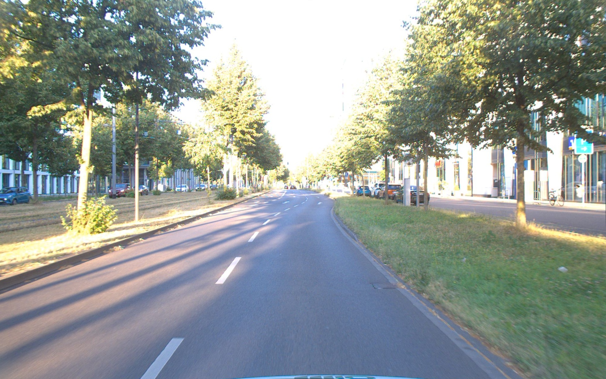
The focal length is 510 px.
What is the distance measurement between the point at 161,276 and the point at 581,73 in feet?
34.9

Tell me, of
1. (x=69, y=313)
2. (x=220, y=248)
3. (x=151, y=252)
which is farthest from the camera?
(x=220, y=248)

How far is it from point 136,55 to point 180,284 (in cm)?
658

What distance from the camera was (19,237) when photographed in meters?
13.6

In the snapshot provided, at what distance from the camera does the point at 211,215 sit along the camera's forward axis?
25.1 metres

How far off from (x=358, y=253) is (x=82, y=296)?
6598 mm

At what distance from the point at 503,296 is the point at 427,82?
7676 millimetres

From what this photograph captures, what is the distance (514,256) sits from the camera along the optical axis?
33.4ft

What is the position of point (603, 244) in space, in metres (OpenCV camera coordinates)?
(6.41, 1.20, 11.04)

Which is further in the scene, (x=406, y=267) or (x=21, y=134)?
(x=21, y=134)

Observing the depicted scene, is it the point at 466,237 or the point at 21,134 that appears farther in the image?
the point at 21,134

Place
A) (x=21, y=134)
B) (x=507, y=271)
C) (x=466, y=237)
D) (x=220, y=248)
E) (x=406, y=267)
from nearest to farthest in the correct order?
(x=507, y=271) → (x=406, y=267) → (x=220, y=248) → (x=466, y=237) → (x=21, y=134)

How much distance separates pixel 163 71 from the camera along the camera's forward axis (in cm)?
1356

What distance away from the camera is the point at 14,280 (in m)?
7.60

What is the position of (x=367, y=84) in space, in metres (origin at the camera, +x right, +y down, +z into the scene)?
(3.77, -6.11, 32.20)

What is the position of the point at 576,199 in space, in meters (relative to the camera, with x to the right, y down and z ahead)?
(18.53, 0.85, 35.22)

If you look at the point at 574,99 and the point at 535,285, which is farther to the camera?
the point at 574,99

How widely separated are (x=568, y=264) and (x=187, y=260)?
7.21 meters

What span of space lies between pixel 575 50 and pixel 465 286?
7.29 meters

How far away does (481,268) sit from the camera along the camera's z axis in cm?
866

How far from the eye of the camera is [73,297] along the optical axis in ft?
22.9

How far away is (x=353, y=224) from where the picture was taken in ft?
57.1

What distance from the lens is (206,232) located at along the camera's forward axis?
1636cm
